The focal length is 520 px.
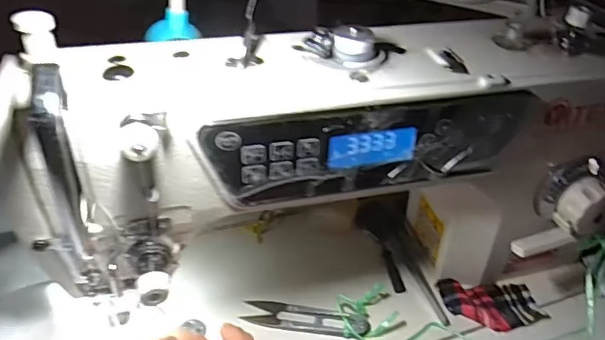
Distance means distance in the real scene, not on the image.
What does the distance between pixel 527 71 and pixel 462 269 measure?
188mm

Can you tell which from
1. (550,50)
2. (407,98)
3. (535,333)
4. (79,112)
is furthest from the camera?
(535,333)

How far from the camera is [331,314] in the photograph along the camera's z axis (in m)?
0.433

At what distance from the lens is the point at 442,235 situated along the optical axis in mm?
436

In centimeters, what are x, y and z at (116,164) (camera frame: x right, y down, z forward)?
(-9.6, -0.4, 28.9)

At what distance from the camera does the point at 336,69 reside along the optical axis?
0.318 meters

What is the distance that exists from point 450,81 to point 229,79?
0.134 m

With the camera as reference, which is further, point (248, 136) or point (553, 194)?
point (553, 194)

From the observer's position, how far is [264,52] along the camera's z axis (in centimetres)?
32.6

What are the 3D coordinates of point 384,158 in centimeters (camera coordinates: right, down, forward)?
(5.2, -0.7, 33.1)

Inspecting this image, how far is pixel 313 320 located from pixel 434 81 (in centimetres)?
22.1

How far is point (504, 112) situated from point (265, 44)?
6.36 inches

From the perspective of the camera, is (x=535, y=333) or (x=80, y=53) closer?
(x=80, y=53)

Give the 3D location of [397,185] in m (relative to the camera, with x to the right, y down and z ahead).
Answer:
(0.063, 0.011, 0.343)

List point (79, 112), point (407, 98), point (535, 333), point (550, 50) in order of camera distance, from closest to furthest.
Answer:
point (79, 112) < point (407, 98) < point (550, 50) < point (535, 333)

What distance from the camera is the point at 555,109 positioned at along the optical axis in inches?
13.61

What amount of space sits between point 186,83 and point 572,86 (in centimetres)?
25.0

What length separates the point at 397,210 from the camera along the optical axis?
516 millimetres

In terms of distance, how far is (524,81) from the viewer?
32.5 centimetres

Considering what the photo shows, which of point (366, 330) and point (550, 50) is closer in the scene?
point (550, 50)

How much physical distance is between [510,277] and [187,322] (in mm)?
278

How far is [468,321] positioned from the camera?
0.427 meters

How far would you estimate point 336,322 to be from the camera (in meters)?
0.426
